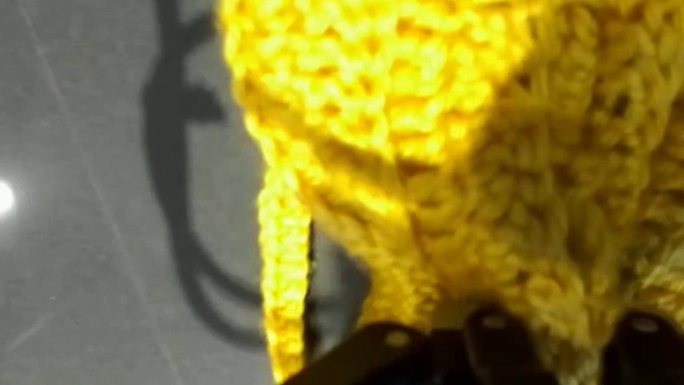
Question: Distance of point (662,313) from the lens?
(A) 9.4 in
(B) 5.3 in
Answer: (B)

Question: how far away is the cloth located at (409,28) from the camera in this shot
(A) 8.1 in
(B) 23.9 in
(C) 13.9 in
(D) 4.8 in
Answer: (D)

Question: Please report the distance between the lens and point (602,284).
(A) 4.8 in
(B) 2.4 in
Answer: (A)

Question: how much further back is point (16,12) compared to point (475,39)
(A) 1.5 in
(B) 2.8 in
Answer: (B)

Question: Q: distance between the cloth located at (409,28) and point (617,371)?
(A) 9.0 in
(B) 5.0 in
(C) 2.8 in
Answer: (C)

